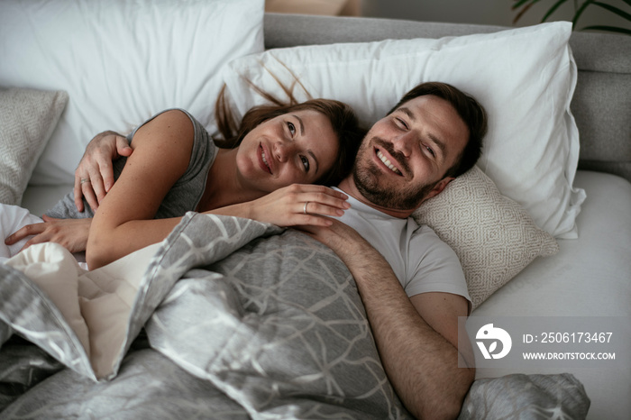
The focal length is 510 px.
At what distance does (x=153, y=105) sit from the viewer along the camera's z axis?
1773mm

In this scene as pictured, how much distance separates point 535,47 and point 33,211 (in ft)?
5.65

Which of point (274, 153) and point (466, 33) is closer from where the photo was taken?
point (274, 153)

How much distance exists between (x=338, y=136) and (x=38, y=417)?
108cm

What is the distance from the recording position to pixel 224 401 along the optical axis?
0.91 meters

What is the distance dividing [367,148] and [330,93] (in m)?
0.30

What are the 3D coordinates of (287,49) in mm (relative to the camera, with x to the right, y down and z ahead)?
(-99, -560, 1776)

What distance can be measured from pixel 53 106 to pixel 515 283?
1609mm

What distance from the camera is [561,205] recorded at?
1.68 m

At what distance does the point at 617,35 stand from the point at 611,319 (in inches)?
44.0

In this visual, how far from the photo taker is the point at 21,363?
926mm

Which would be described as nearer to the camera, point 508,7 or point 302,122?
point 302,122

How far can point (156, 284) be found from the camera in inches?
38.2

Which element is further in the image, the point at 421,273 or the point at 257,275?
the point at 421,273

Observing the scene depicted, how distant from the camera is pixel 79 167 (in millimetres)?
1467

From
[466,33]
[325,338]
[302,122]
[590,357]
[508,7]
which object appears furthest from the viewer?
[508,7]

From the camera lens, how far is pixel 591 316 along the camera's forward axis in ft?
4.57

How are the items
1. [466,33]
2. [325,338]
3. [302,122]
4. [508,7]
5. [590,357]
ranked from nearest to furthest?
[325,338], [590,357], [302,122], [466,33], [508,7]

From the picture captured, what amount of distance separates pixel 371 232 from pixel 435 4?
196 centimetres

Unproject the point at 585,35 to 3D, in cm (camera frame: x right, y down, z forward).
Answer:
(98, -63, 185)

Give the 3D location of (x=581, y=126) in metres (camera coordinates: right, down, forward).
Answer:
(0.94, -0.29, 1.80)

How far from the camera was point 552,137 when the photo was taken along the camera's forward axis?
1654 millimetres

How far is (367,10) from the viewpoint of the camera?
2.99 meters
